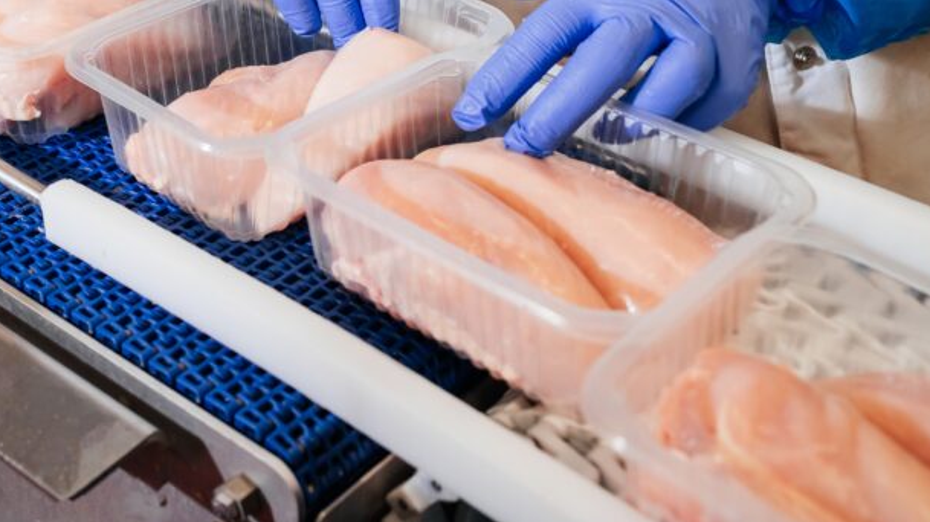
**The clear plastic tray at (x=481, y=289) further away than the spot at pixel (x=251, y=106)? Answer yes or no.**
no

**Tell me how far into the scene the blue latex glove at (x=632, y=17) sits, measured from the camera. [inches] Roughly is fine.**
30in

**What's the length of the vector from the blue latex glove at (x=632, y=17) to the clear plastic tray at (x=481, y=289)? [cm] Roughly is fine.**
17cm

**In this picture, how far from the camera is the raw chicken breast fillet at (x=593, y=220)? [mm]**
715mm

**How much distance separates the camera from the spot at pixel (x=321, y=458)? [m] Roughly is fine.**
0.67m

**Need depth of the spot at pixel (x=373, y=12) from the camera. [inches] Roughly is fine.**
34in

